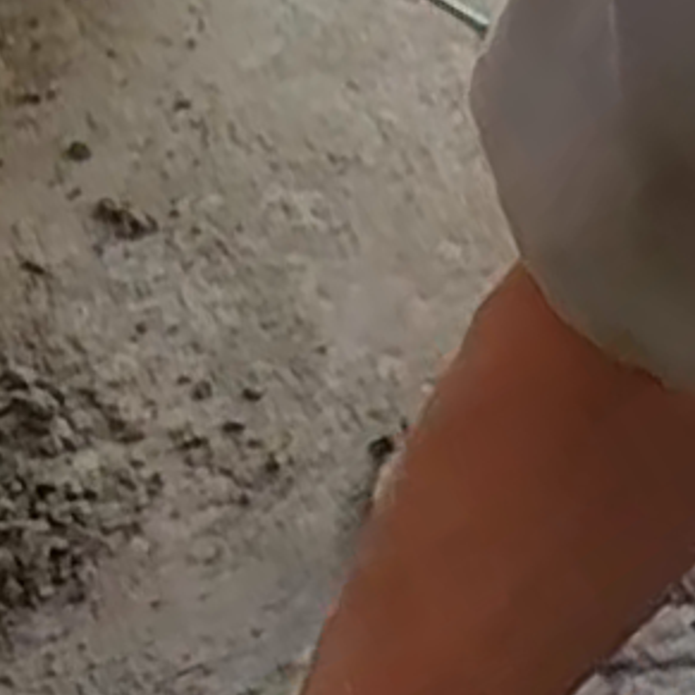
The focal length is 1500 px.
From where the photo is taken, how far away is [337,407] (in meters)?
0.714

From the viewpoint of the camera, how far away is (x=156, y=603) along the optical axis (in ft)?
2.140

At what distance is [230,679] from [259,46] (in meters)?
0.355

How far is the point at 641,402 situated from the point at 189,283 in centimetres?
36.4

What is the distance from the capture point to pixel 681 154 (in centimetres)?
33.3

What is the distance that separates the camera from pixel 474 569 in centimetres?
41.6

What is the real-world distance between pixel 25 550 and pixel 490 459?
0.293 metres

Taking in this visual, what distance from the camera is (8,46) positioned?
79.2cm

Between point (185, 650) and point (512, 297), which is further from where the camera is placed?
point (185, 650)

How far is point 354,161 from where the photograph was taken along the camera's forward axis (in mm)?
791

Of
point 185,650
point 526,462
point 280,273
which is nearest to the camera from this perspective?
point 526,462

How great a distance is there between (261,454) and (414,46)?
267mm

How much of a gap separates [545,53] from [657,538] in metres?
0.140

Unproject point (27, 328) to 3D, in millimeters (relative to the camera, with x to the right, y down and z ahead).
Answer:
(-152, -9, 707)

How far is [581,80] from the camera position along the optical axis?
0.361 meters

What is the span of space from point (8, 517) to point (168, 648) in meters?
0.089

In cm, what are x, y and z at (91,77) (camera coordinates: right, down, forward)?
(-13.7, -14.5, 79.5)

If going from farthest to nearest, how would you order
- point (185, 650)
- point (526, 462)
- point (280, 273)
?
point (280, 273) → point (185, 650) → point (526, 462)

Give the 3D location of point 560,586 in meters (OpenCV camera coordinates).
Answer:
(0.057, 0.064, 0.422)

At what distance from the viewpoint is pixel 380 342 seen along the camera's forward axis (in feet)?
2.417

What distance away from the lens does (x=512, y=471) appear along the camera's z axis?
413 mm

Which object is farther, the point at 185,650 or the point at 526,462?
the point at 185,650

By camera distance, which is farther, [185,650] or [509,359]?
[185,650]
